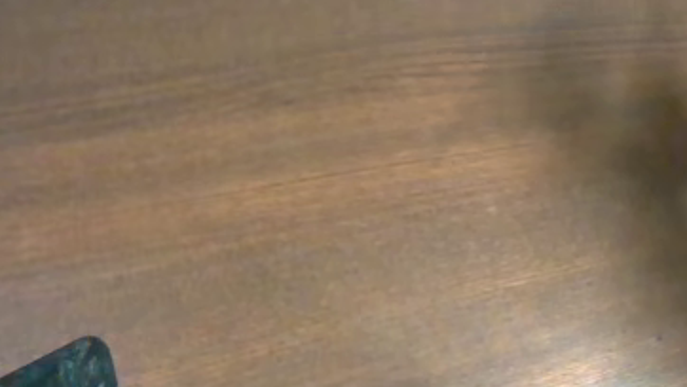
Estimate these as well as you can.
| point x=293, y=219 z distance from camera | 44 centimetres |
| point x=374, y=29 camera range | 50 centimetres |
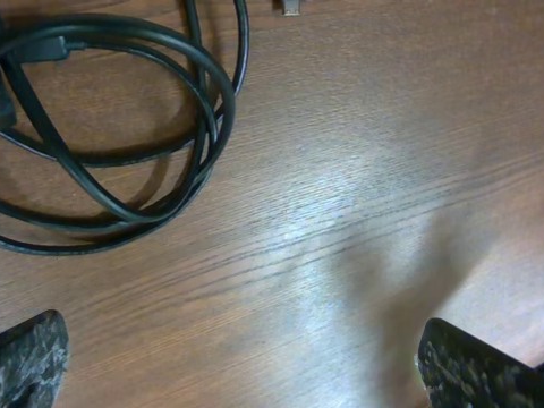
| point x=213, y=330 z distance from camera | 26 centimetres |
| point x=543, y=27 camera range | 30 centimetres |
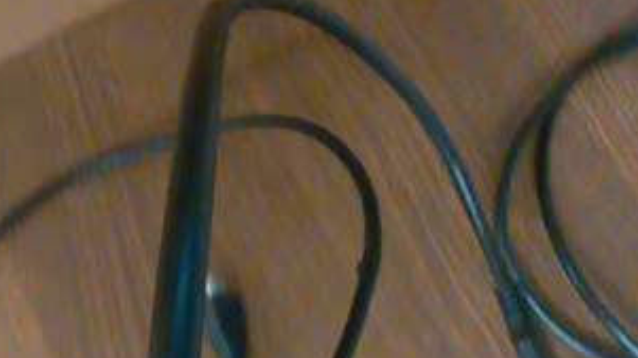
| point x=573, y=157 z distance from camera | 36 centimetres |
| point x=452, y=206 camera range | 35 centimetres |
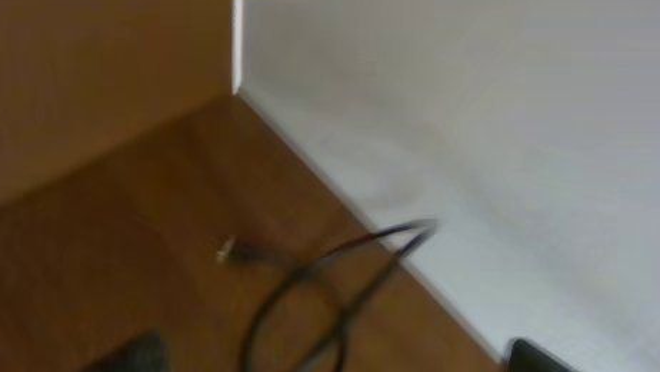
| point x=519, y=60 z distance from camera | 23 centimetres |
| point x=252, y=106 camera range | 47 centimetres |
